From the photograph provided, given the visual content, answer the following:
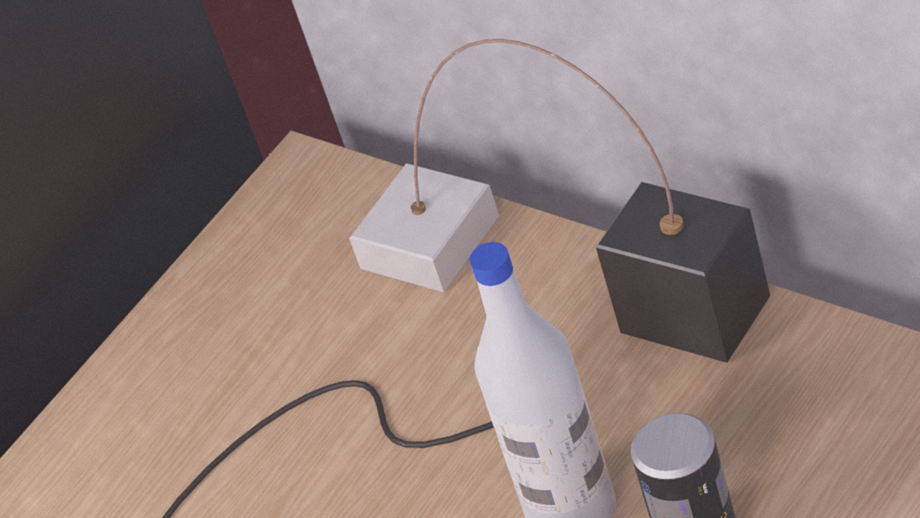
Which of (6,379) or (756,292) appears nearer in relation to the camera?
(756,292)

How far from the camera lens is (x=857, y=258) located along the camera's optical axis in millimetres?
2590

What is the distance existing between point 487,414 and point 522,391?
0.829 feet

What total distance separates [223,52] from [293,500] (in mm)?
1729

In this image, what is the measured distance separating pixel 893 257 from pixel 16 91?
2.563ft

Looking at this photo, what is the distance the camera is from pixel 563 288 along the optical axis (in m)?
2.626

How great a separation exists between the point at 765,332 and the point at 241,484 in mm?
465

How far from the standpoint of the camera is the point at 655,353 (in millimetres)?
2545

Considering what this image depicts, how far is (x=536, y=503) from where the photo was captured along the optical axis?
239.3 cm

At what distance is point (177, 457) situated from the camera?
2592 mm

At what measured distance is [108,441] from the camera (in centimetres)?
262.6

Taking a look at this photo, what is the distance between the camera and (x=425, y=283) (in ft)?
8.723

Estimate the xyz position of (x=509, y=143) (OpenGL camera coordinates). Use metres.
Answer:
(0.047, 0.108, -2.780)

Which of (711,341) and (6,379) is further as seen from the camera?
(6,379)

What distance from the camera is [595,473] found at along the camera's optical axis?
2386mm

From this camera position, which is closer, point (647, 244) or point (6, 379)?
point (647, 244)

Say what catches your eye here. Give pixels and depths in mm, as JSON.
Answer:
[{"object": "bottle", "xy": [537, 401], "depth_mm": 2300}]

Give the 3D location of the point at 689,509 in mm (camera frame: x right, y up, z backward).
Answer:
(178, -194, -2315)
